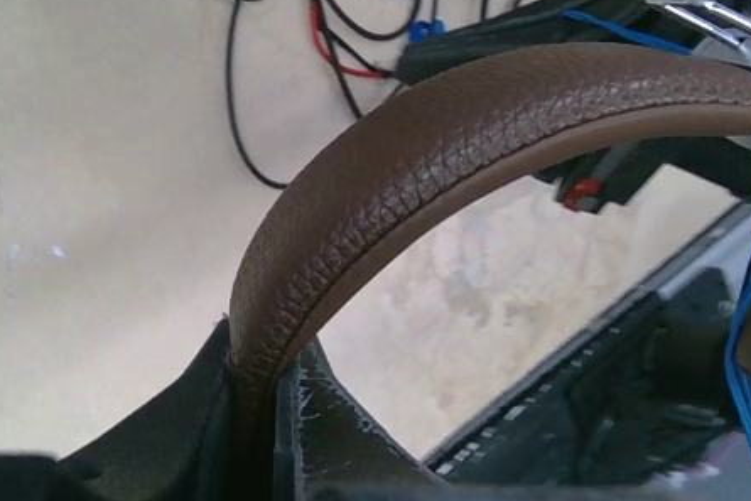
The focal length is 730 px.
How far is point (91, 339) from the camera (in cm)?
38.7
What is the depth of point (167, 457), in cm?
7.8
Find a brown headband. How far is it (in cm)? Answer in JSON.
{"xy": [535, 107], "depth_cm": 9.9}
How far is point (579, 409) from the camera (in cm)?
53.4
